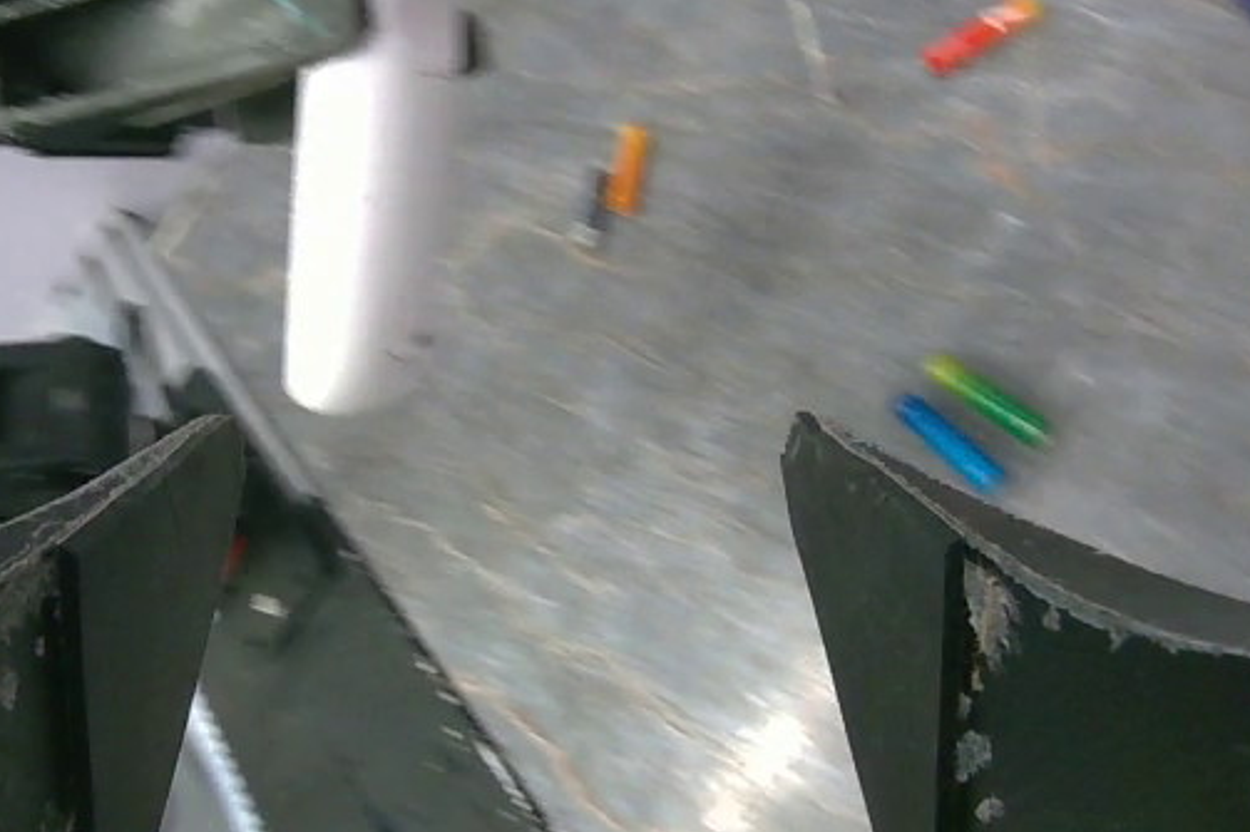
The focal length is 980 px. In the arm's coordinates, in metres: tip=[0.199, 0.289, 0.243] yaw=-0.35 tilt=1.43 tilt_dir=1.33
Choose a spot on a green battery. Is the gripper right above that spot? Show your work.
Green battery: at (950, 376)
Spot straight below the gripper: (924, 650)
Error right in the picture ≈ 0.030 m
Error up in the picture ≈ 0.085 m
Picture right, in the arm's axes = (cos(yaw), sin(yaw)) = (cos(-0.35), sin(-0.35)) = (0.939, -0.343)
Picture up, in the arm's axes = (-sin(yaw), cos(yaw)) = (0.343, 0.939)
Move = error right × picture right + error up × picture up = 0.030 × (0.939, -0.343) + 0.085 × (0.343, 0.939) = (0.057, 0.070) m
Goal = tip + move = (0.199, 0.289) + (0.057, 0.070) = (0.256, 0.359) m
Distance to move = √(0.057² + 0.070²) = 0.090 m
Lined up (within 0.02 m)? 0.090 ≥ 0.02, so no
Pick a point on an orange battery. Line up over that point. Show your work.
Orange battery: at (1020, 11)
Spot straight below the gripper: (924, 650)
Error right in the picture ≈ 0.087 m
Error up in the picture ≈ 0.221 m
Picture right, in the arm's axes = (cos(yaw), sin(yaw)) = (cos(-0.35), sin(-0.35)) = (0.939, -0.343)
Picture up, in the arm's axes = (-sin(yaw), cos(yaw)) = (0.343, 0.939)
Move = error right × picture right + error up × picture up = 0.087 × (0.939, -0.343) + 0.221 × (0.343, 0.939) = (0.157, 0.178) m
Goal = tip + move = (0.199, 0.289) + (0.157, 0.178) = (0.356, 0.467) m
Distance to move = √(0.157² + 0.178²) = 0.237 m
Lined up to begin with (within 0.02 m)? 0.237 ≥ 0.02, so no
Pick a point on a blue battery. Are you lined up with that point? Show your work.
Blue battery: at (970, 463)
Spot straight below the gripper: (924, 650)
Error right in the picture ≈ 0.029 m
Error up in the picture ≈ 0.054 m
Picture right, in the arm's axes = (cos(yaw), sin(yaw)) = (cos(-0.35), sin(-0.35)) = (0.939, -0.343)
Picture up, in the arm's axes = (-sin(yaw), cos(yaw)) = (0.343, 0.939)
Move = error right × picture right + error up × picture up = 0.029 × (0.939, -0.343) + 0.054 × (0.343, 0.939) = (0.046, 0.041) m
Goal = tip + move = (0.199, 0.289) + (0.046, 0.041) = (0.245, 0.330) m
Distance to move = √(0.046² + 0.041²) = 0.062 m
Lined up (within 0.02 m)? 0.062 ≥ 0.02, so no
